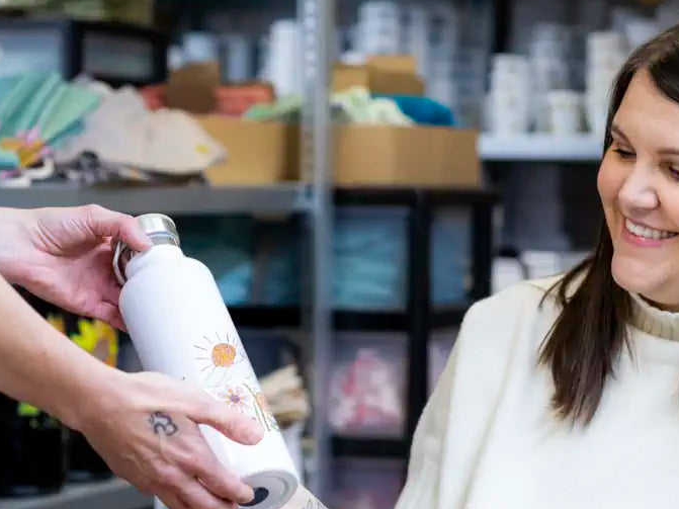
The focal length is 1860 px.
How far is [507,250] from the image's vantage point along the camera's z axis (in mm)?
4384

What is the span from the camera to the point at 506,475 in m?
1.84

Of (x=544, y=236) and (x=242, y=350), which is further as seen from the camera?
(x=544, y=236)

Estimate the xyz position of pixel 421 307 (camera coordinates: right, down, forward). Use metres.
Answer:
(0.15, 0.10, 3.49)

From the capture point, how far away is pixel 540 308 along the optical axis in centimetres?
196

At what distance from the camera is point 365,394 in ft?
11.6

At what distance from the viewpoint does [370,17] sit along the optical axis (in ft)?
14.3

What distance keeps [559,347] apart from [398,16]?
8.46 ft

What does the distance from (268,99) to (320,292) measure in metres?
0.39

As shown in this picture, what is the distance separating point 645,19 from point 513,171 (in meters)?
0.49

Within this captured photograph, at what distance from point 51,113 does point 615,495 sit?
1.44 m

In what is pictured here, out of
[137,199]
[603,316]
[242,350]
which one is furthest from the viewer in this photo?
[137,199]

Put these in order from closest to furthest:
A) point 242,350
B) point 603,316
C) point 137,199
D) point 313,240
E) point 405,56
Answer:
point 242,350 → point 603,316 → point 137,199 → point 313,240 → point 405,56

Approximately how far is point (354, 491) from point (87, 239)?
6.83ft

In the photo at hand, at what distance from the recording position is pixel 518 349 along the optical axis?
1922 millimetres

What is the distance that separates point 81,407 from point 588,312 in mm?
773

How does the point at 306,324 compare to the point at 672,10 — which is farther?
the point at 672,10

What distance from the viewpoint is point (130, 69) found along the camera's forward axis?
11.2 ft

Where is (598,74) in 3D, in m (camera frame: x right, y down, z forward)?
(0.58, -0.40, 4.18)

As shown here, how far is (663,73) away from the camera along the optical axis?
5.87ft

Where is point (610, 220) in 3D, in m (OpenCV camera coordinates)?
(0.27, -0.03, 1.84)

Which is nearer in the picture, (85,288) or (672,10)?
(85,288)

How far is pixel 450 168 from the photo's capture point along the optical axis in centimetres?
365
